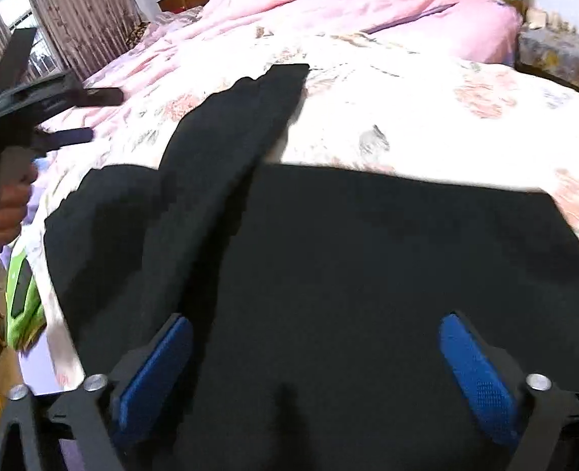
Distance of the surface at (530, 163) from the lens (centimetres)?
19.9 centimetres
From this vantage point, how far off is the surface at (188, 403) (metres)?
0.172 metres
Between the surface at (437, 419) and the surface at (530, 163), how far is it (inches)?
8.4 inches
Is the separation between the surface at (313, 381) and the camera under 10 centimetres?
no
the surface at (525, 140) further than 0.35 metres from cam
no
